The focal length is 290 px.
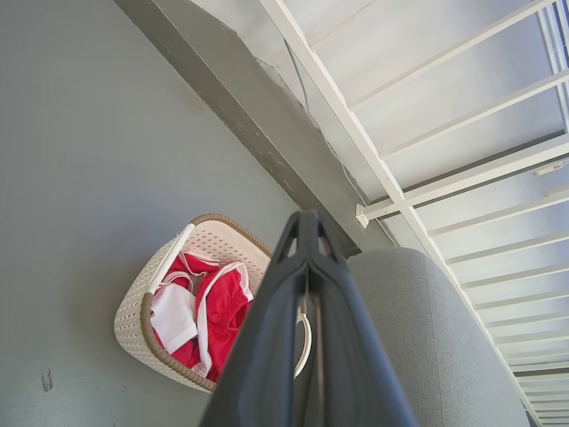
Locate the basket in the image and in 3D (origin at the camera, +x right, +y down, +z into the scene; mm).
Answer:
(134,314), at (-177, 120, 350)

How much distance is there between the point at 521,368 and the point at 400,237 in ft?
3.402

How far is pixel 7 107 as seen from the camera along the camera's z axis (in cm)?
41.0

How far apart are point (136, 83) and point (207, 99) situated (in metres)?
0.180

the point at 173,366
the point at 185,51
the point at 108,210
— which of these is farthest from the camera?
the point at 185,51

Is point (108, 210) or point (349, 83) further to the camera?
point (349, 83)

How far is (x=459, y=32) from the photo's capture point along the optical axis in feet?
2.644

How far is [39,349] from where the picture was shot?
14.07 inches

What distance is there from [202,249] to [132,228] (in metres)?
0.122

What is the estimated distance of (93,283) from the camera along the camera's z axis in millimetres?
428

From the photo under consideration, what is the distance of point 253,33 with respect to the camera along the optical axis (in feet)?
2.811

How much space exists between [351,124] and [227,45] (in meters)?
0.409

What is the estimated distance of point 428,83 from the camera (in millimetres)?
904

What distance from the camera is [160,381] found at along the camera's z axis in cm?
45.3

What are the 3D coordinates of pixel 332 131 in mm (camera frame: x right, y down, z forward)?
(181, -315, 1090)

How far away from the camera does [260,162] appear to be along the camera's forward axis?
0.836 metres

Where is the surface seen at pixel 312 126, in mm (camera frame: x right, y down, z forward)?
(103, -323, 1053)

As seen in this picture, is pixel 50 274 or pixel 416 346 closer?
pixel 50 274
